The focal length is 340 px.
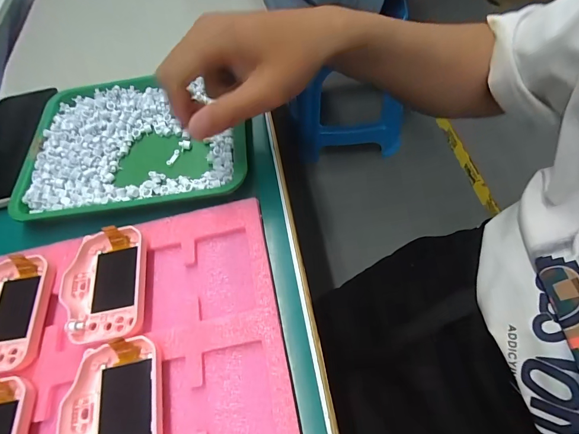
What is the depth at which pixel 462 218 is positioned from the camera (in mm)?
1355

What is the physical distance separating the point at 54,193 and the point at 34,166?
0.04 metres

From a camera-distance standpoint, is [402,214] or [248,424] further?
[402,214]

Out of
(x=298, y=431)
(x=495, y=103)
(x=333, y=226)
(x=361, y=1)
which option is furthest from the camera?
(x=333, y=226)

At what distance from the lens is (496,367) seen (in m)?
0.33

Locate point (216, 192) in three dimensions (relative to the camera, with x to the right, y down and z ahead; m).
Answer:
(-0.062, -0.021, 0.284)

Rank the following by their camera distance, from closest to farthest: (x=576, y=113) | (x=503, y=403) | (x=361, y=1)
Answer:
(x=576, y=113) < (x=503, y=403) < (x=361, y=1)

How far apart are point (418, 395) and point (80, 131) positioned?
16.80 inches

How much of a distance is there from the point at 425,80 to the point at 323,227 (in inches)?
40.33

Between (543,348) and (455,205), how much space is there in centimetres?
114.9

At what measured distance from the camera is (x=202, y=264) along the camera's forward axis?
0.892 ft

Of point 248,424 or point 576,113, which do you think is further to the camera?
point 576,113

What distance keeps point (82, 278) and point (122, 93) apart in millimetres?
208

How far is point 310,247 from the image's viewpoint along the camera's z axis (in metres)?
1.35

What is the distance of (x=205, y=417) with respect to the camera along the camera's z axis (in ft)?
0.73

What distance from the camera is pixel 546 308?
309 millimetres

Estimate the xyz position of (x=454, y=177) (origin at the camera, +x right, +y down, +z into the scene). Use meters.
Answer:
(0.627, -0.154, 1.293)

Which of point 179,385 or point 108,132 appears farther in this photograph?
point 108,132

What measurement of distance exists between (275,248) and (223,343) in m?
0.15

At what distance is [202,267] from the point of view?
271mm

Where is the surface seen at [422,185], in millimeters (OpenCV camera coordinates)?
(514, -126, 1310)

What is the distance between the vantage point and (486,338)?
0.34 metres

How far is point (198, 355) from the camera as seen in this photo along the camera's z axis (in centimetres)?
23.6
